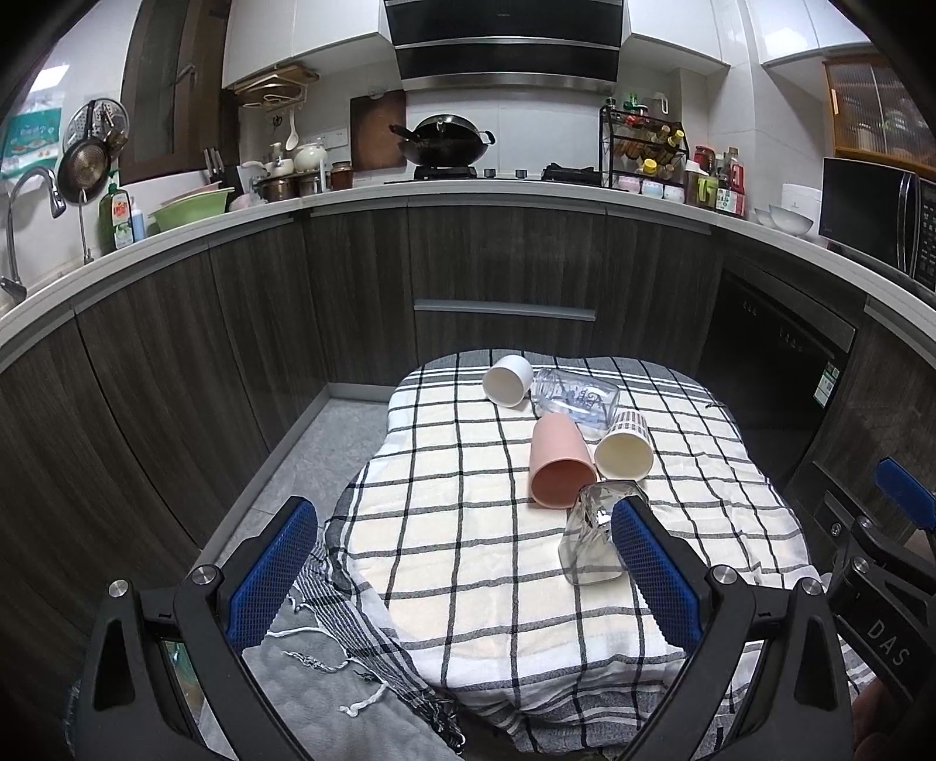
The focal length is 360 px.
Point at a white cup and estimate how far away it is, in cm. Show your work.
Pixel: (508, 381)
Opposite edges: (494, 403), (521, 356)
Size in pixels = √((521 - 494)² + (403 - 356)²) = 54 px
Actual size ≈ 8.4 cm
Distance = focal length · actual size / size in pixels = 360 · 8.4 / 54 = 56.0 cm
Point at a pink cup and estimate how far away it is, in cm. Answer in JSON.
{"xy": [560, 460], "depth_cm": 35.4}
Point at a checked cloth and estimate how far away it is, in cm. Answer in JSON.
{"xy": [440, 553], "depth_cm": 33.7}
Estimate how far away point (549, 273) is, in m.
1.03
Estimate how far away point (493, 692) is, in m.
0.22
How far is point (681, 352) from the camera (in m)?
1.07
